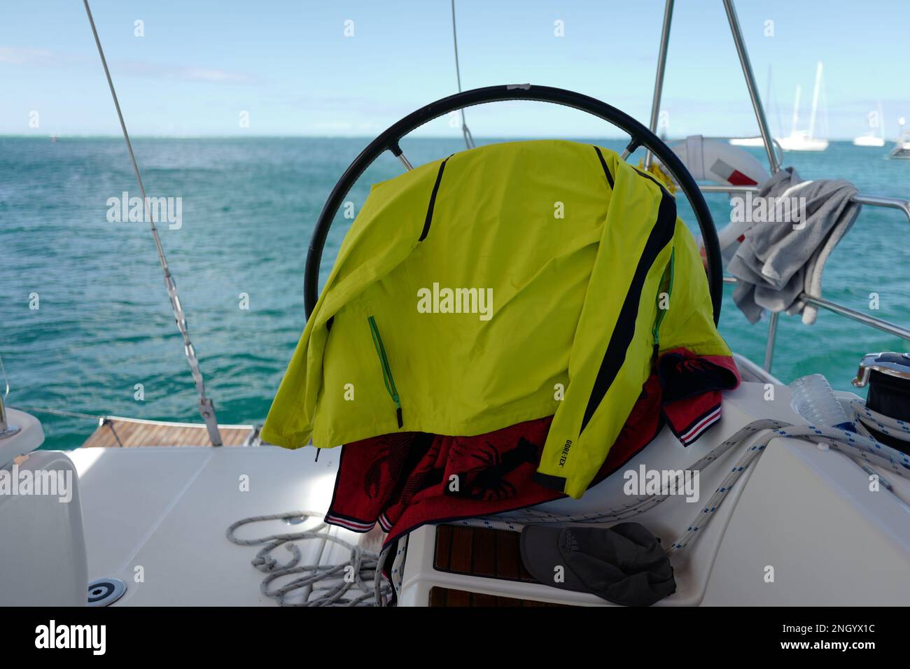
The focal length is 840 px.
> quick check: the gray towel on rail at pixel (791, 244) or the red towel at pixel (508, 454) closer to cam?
red towel
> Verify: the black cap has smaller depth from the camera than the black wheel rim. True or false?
true
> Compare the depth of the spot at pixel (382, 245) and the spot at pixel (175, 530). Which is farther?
spot at pixel (175, 530)
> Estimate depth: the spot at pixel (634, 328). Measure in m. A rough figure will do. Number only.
1.5
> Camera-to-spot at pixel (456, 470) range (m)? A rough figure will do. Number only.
1.5
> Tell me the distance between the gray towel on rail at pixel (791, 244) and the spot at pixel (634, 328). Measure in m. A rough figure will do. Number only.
1.1
